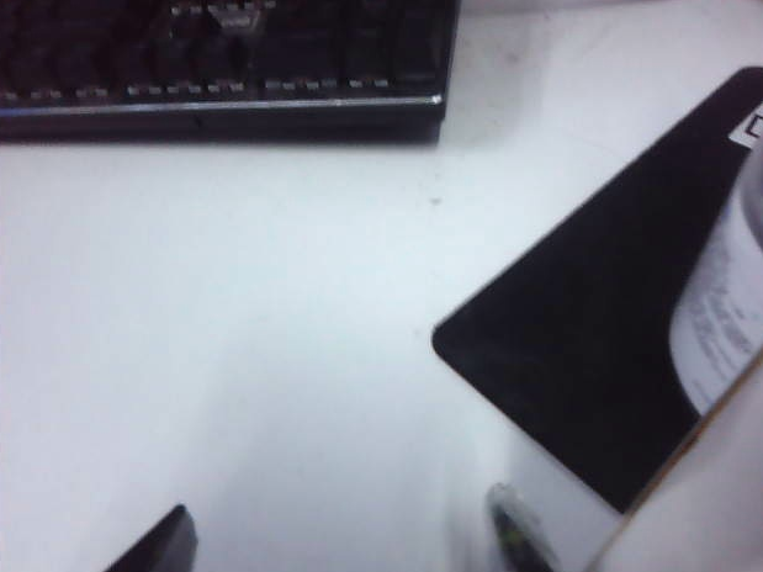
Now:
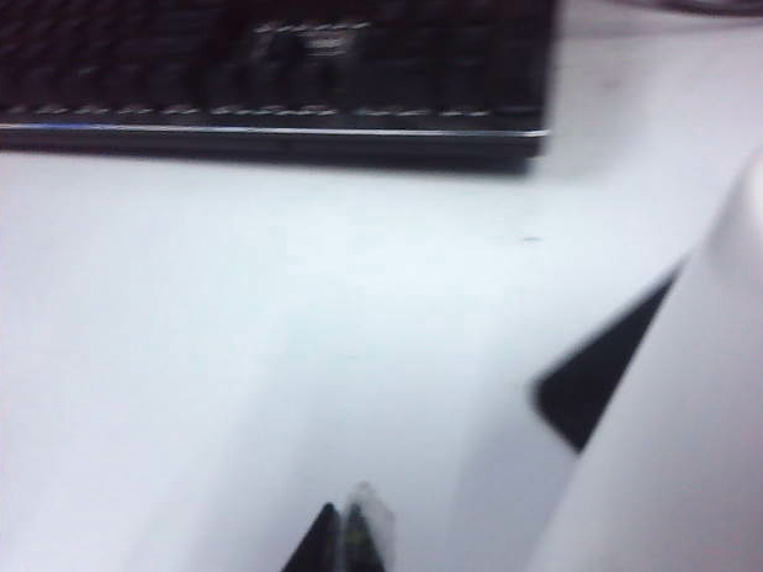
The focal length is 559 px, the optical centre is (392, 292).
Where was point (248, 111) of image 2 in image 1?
[160, 90]
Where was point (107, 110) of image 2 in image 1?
[16, 94]
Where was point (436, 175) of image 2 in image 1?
[350, 147]
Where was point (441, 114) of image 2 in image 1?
[346, 84]
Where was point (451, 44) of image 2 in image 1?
[352, 18]
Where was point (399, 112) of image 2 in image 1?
[306, 85]
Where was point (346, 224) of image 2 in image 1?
[262, 196]
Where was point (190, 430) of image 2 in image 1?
[105, 397]
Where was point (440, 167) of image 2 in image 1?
[353, 139]
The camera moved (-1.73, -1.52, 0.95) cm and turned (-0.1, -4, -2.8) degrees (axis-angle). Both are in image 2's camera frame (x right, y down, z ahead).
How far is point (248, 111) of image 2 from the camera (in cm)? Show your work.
Same point in image 1: (160, 90)
Lens distortion: small
Without the rotation = (160, 90) rotated by (0.1, 4, 2.8) degrees = (214, 84)
Disparity in x = 214 - 248 = -34 px
Pixels from centre = 214 - 392 = -178 px
Depth = (focal length * move right - pixels from centre * move ahead) / disparity = (559 * (-1.73) - (-178) * 0.95) / (-34) = (-967.07 - (-169.1)) / (-34) = -797.97 / (-34) = 23.5 cm
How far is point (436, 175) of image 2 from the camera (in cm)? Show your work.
Same point in image 1: (350, 147)
Lens distortion: small
Without the rotation = (350, 147) rotated by (0.1, 4, 2.8) degrees = (396, 145)
Disparity in x = 396 - 436 = -40 px
Pixels from centre = 396 - 392 = 4 px
Depth = (focal length * move right - pixels from centre * move ahead) / disparity = (559 * (-1.73) - 4 * 0.95) / (-40) = (-967.07 - 3.8) / (-40) = -970.87 / (-40) = 24.3 cm
